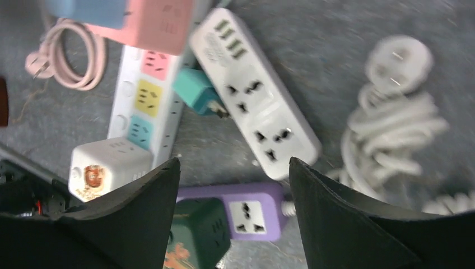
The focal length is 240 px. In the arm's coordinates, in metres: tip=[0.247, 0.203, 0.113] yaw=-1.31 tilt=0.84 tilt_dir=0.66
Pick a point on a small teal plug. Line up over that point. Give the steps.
Small teal plug: at (193, 89)
Where the gripper would land: (267, 145)
Offset right in the picture ≈ -0.070 m
Offset up in the picture ≈ 0.050 m
Picture right, in the arm's axes = (cos(yaw), sin(yaw)) = (cos(-1.31), sin(-1.31)) = (0.258, -0.966)
Picture up, in the arm's axes = (-sin(yaw), cos(yaw)) = (0.966, 0.258)
Move = offset right * picture right + offset up * picture up = -0.070 * (0.258, -0.966) + 0.050 * (0.966, 0.258) = (0.030, 0.081) m
Target = tip + move = (0.247, 0.203) + (0.030, 0.081) = (0.277, 0.284) m
Length of the move = sqrt(0.030^2 + 0.081^2) = 0.086 m
Lined up before moving (within 0.02 m)? 0.086 >= 0.02, so no
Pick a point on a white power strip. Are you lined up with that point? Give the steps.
White power strip: at (261, 106)
Where the gripper would land: (267, 145)
Offset right in the picture ≈ -0.005 m
Offset up in the picture ≈ 0.035 m
Picture right, in the arm's axes = (cos(yaw), sin(yaw)) = (cos(-1.31), sin(-1.31)) = (0.258, -0.966)
Picture up, in the arm's axes = (-sin(yaw), cos(yaw)) = (0.966, 0.258)
Move = offset right * picture right + offset up * picture up = -0.005 * (0.258, -0.966) + 0.035 * (0.966, 0.258) = (0.033, 0.014) m
Target = tip + move = (0.247, 0.203) + (0.033, 0.014) = (0.280, 0.217) m
Length of the move = sqrt(0.033^2 + 0.014^2) = 0.036 m
Lined up (within 0.02 m)? 0.036 >= 0.02, so no
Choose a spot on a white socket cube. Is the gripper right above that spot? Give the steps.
White socket cube: at (109, 162)
Where the gripper would land: (267, 145)
Offset right in the picture ≈ -0.140 m
Offset up in the picture ≈ -0.017 m
Picture right, in the arm's axes = (cos(yaw), sin(yaw)) = (cos(-1.31), sin(-1.31)) = (0.258, -0.966)
Picture up, in the arm's axes = (-sin(yaw), cos(yaw)) = (0.966, 0.258)
Move = offset right * picture right + offset up * picture up = -0.140 * (0.258, -0.966) + (-0.017) * (0.966, 0.258) = (-0.053, 0.131) m
Target = tip + move = (0.247, 0.203) + (-0.053, 0.131) = (0.194, 0.334) m
Length of the move = sqrt((-0.053)^2 + 0.131^2) = 0.141 m
Lined up (within 0.02 m)? 0.141 >= 0.02, so no
